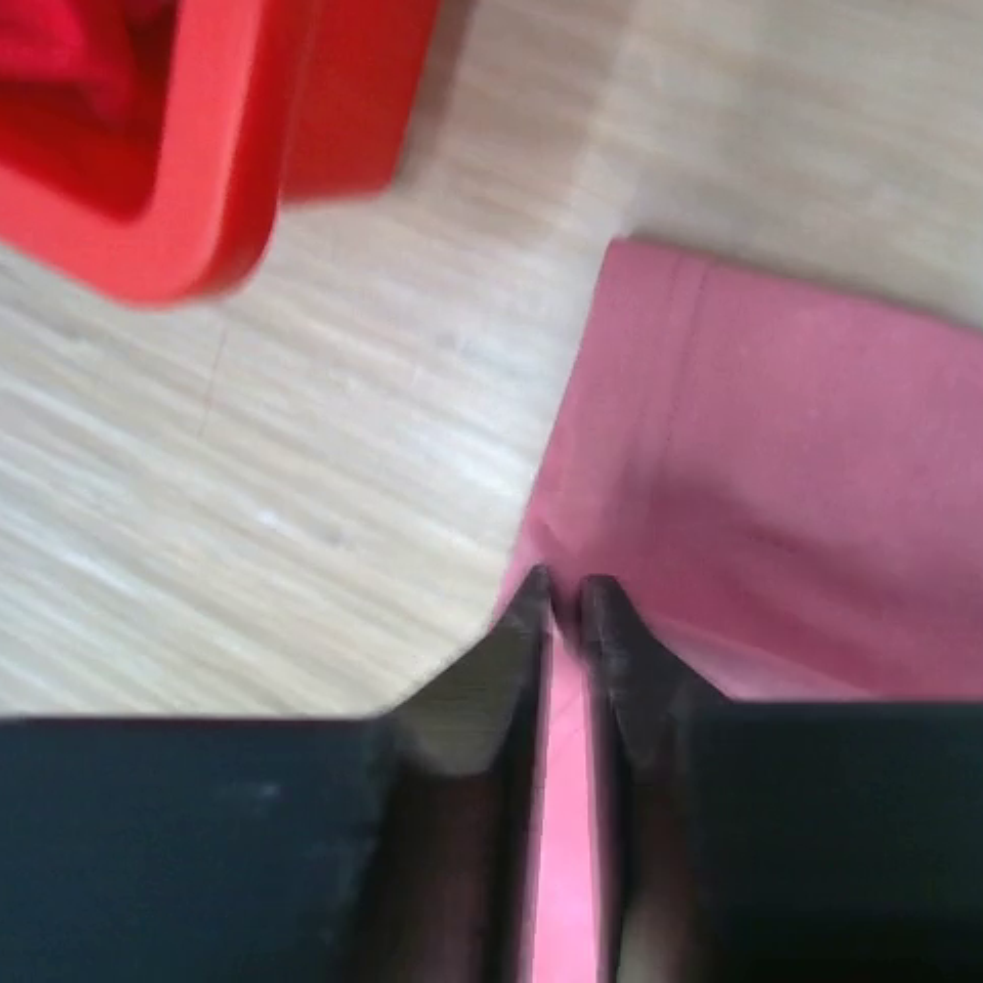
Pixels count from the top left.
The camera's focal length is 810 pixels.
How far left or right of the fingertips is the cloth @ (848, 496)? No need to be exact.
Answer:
Estimate: 6 centimetres to the right.
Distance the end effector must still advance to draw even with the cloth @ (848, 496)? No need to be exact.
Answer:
Around 3 centimetres to go.
